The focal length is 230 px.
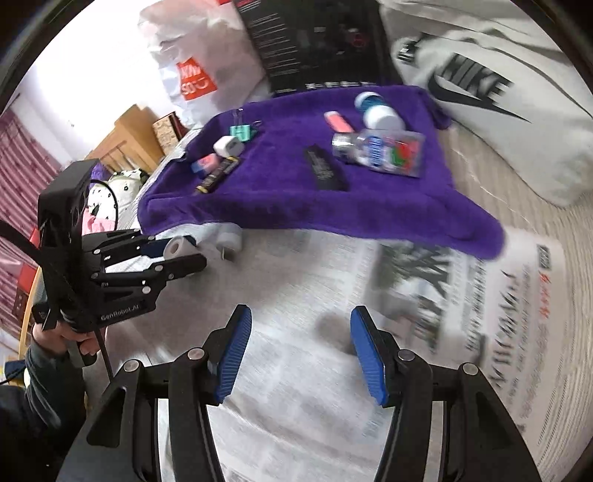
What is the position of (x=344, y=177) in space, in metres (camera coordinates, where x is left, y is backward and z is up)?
(-0.039, -0.200, 0.070)

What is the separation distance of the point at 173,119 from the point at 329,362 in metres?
0.863

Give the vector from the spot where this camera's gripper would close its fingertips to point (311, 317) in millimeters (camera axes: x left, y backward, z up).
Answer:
(-6, -24, -8)

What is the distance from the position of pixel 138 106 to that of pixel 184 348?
3.059ft

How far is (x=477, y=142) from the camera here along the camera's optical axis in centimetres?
18.4

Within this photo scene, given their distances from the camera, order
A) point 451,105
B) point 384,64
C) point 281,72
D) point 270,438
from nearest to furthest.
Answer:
point 270,438 → point 451,105 → point 384,64 → point 281,72

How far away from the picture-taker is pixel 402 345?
125 millimetres

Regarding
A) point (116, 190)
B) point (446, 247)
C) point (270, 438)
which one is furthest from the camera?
point (116, 190)

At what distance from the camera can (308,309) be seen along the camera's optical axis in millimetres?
157

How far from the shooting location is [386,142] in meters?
0.166

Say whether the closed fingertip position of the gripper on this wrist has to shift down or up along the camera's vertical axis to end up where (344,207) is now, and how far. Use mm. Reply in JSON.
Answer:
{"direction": "up", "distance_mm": 67}

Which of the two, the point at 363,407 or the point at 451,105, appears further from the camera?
the point at 451,105

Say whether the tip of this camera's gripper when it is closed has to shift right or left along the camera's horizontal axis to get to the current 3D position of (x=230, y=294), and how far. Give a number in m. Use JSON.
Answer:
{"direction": "left", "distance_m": 0.061}

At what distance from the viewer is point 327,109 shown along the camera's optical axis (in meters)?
0.267

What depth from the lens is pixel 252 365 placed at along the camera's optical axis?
14.6 cm

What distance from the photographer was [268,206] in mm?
178

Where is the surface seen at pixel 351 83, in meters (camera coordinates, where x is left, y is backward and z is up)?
(-0.081, -0.291, 0.274)

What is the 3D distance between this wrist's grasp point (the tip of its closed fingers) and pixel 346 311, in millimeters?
35

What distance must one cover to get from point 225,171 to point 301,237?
0.147 meters

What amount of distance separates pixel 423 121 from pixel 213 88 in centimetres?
34.2

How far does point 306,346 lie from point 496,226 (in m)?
0.156

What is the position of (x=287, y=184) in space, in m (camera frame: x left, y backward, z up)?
(0.014, -0.220, 0.067)

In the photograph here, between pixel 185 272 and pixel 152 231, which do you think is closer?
pixel 185 272

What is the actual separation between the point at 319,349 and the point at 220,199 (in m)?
0.149

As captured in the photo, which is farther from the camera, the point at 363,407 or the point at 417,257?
the point at 417,257

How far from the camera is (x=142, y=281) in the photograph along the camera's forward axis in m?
0.147

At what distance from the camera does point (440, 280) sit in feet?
0.443
